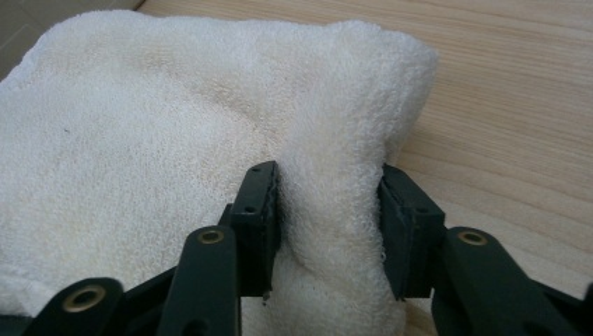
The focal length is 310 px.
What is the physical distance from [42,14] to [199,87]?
0.144 m

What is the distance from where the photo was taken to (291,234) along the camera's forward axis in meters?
0.092

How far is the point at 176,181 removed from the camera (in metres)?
0.109

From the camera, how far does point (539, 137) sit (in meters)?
0.119

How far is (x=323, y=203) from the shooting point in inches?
3.48

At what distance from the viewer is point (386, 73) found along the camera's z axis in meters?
0.090

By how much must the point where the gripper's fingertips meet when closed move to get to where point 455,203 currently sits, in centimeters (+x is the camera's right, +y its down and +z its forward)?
(5.2, 0.7, 0.3)

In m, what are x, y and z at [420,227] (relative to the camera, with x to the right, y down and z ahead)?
(0.029, 0.014, 0.070)

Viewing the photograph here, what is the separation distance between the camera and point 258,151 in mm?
111

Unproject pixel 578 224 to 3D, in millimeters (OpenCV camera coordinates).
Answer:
(96, 19, 102)

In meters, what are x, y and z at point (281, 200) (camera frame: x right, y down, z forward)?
(-0.004, 0.010, 0.096)

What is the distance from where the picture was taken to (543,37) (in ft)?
0.458

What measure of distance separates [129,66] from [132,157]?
50 mm

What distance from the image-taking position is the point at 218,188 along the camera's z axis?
4.14 inches

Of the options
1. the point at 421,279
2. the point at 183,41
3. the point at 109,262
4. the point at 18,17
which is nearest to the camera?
the point at 421,279

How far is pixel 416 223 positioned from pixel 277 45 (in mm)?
84

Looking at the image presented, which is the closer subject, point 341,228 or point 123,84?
point 341,228

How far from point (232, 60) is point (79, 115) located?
2.88 inches

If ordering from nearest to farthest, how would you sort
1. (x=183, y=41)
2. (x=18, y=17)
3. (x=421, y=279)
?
(x=421, y=279)
(x=183, y=41)
(x=18, y=17)

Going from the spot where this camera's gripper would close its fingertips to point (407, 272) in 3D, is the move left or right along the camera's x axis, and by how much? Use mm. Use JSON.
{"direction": "right", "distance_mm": 18}

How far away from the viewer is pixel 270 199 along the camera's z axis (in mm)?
84

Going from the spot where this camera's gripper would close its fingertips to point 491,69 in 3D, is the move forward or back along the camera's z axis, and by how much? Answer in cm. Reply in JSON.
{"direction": "forward", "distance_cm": 2.6}

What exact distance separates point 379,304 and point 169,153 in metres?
0.090

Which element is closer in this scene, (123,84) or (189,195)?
(189,195)

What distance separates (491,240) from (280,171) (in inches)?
2.36

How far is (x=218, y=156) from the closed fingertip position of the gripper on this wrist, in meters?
0.039

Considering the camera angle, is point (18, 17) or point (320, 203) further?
point (18, 17)
